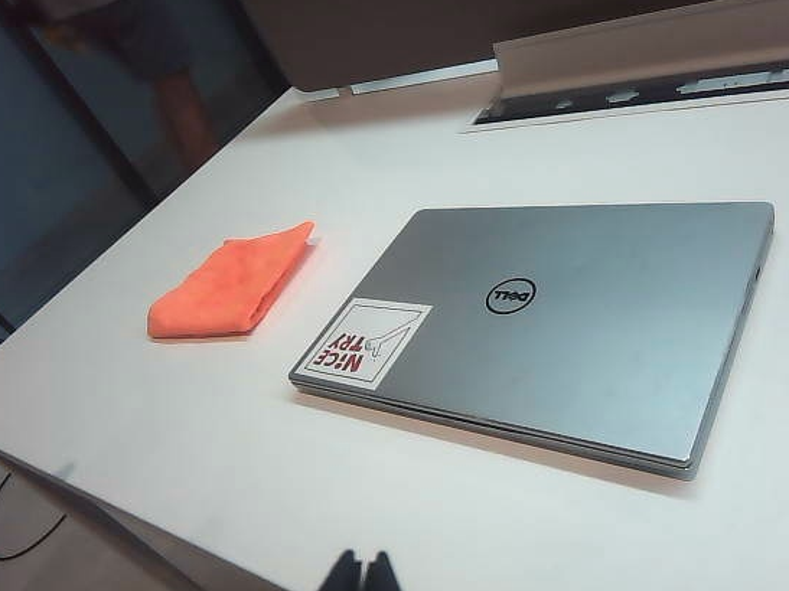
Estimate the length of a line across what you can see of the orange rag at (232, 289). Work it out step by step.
True size ≈ 18.8 cm
Edge pixels: (178, 337), (311, 222)
Size in the image = √((311 − 178)² + (337 − 222)²) = 176 px
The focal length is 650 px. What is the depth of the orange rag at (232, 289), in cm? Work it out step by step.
Depth = focal length × true size / size in the image = 650 × 18.8 / 176 = 69.4 cm
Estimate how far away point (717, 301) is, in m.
0.421
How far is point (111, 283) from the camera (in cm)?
89.0
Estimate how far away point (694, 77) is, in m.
0.684
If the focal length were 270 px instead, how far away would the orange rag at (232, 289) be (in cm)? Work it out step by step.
Depth = focal length × true size / size in the image = 270 × 18.8 / 176 = 28.8 cm
